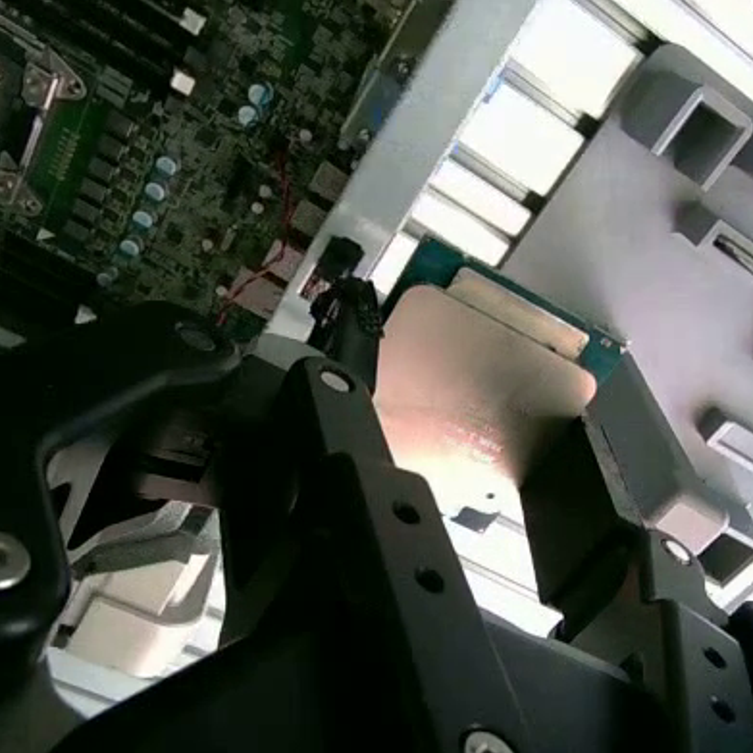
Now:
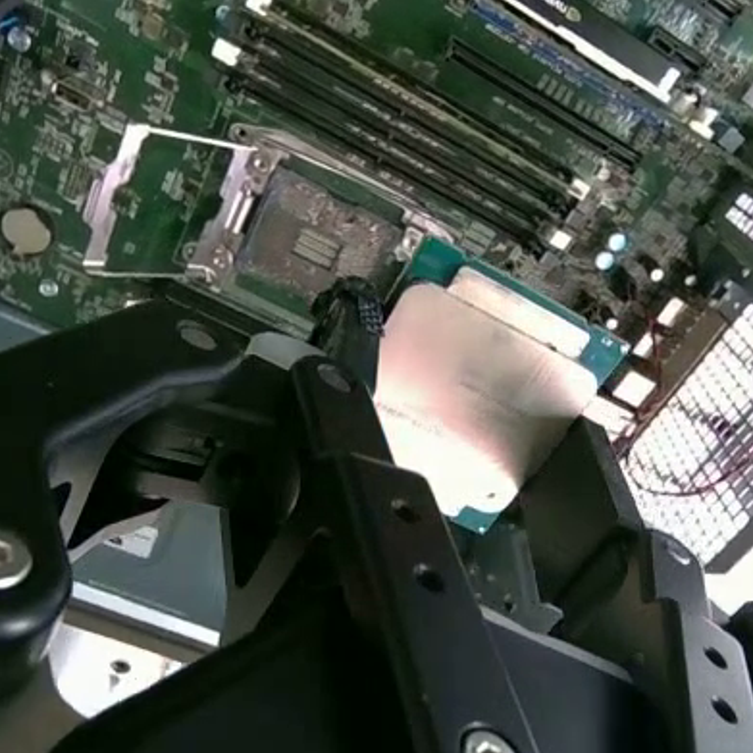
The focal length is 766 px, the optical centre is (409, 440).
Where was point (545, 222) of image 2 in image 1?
[172, 65]
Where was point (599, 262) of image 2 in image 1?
[242, 118]
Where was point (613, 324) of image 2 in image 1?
[266, 191]
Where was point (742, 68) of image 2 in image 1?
out of view
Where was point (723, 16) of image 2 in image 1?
out of view
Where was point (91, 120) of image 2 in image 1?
out of view
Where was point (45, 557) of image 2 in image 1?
on the gripper
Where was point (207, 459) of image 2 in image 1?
on the gripper
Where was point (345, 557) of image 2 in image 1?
on the gripper
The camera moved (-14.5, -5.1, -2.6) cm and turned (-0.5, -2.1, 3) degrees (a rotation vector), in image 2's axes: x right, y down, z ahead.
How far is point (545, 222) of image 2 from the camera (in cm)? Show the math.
In image 1: (172, 65)
Lens distortion: small
Without the rotation = (172, 65) rotated by (0.5, 2.1, -3) degrees = (182, 73)
Disparity in x = 182 − 545 = -363 px
Pixels from centre = 182 − 409 = -227 px
Depth = (focal length × move right − pixels from centre × move ahead) ÷ disparity = (766 × (-14.5) − (-227) × (-2.6)) ÷ (-363) = (-11107 − 590.2) ÷ (-363) = -11697.2 ÷ (-363) = 32.2 cm
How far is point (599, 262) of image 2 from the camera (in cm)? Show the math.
In image 1: (242, 118)
Lens distortion: small
Without the rotation = (242, 118) rotated by (0.5, 2.1, -3) degrees = (254, 121)
Disparity in x = 254 − 599 = -345 px
Pixels from centre = 254 − 409 = -155 px
Depth = (focal length × move right − pixels from centre × move ahead) ÷ disparity = (766 × (-14.5) − (-155) × (-2.6)) ÷ (-345) = (-11107 − 403) ÷ (-345) = -11510 ÷ (-345) = 33.4 cm
